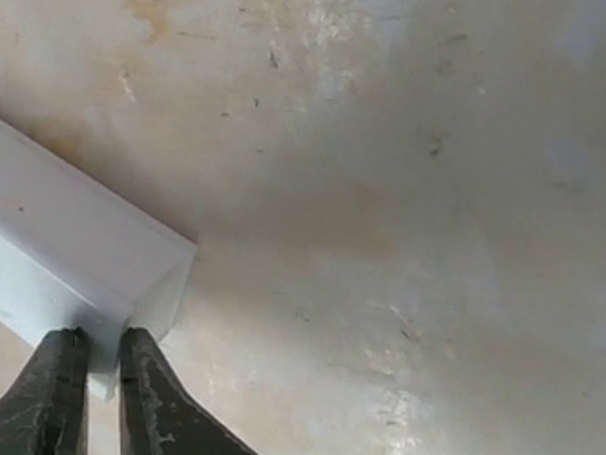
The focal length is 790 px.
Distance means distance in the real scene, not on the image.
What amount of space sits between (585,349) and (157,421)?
0.064 metres

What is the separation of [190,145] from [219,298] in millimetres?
34

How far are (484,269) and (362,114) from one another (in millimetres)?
29

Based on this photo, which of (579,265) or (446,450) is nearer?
(579,265)

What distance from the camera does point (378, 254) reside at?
132 mm

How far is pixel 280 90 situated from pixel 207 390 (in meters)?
0.077

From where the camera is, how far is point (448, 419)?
144mm

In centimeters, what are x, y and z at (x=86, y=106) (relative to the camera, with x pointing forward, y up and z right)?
(14.6, 2.3, -4.1)

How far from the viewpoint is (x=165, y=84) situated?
134mm

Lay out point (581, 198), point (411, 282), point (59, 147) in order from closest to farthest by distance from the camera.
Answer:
point (581, 198), point (411, 282), point (59, 147)

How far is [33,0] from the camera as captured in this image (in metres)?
0.138

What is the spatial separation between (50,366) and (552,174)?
0.242ft

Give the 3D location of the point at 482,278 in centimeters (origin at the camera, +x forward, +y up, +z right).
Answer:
(12.5, -0.8, 2.6)

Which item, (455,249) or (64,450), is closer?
(64,450)

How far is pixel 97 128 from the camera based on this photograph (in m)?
0.148

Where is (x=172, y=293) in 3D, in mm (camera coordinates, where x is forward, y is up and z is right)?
(148, -12, -25)

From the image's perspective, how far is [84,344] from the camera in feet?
0.445

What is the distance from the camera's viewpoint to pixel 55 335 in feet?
0.421

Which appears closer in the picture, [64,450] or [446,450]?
[64,450]

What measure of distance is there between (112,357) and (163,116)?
0.145ft

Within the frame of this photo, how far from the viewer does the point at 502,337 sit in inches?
5.10

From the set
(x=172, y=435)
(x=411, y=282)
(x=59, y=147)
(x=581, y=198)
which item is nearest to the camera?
(x=172, y=435)

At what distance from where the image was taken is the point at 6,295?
0.147m
